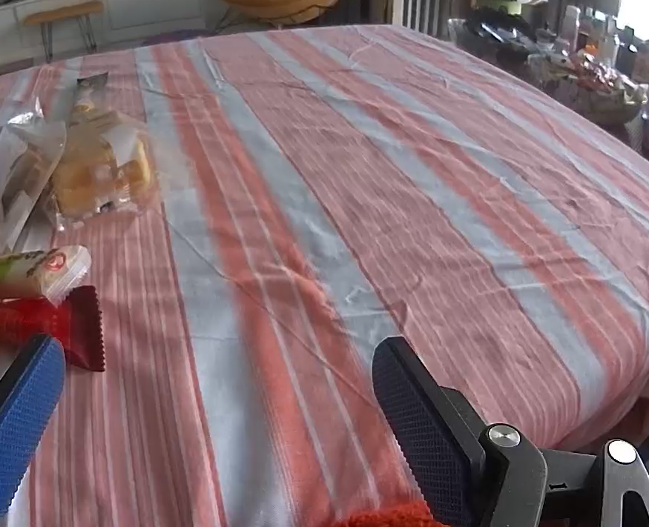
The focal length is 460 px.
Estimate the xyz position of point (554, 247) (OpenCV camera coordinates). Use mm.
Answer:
(159, -7, 285)

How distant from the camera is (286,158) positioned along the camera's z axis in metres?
0.34

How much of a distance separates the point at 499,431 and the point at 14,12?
2.96 m

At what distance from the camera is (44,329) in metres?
0.18

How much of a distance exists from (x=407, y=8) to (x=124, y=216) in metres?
2.31

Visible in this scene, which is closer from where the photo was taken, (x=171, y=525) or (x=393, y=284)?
(x=171, y=525)

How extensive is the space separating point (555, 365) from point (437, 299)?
7.6 cm

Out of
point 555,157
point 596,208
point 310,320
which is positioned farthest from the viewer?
point 555,157

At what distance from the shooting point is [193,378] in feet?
0.64

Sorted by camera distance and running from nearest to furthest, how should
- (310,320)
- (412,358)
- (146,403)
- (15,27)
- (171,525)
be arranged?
1. (412,358)
2. (171,525)
3. (146,403)
4. (310,320)
5. (15,27)

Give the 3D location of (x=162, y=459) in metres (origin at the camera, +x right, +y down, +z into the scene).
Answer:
(-0.062, 0.082, 0.166)

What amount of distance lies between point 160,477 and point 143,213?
17.6 centimetres

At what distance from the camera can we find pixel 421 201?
31.3 centimetres

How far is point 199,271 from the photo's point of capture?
0.24 meters

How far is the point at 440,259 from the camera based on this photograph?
0.878 feet

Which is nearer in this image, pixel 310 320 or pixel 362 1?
pixel 310 320

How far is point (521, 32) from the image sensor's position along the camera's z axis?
0.84 meters

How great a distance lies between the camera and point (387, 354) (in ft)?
0.36

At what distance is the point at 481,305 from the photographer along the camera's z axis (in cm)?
24.2

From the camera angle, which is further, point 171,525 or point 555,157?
point 555,157

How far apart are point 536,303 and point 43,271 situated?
26.5 cm

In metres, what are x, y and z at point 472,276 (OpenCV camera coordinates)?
(0.088, 0.009, 0.260)

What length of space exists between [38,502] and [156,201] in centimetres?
20.7
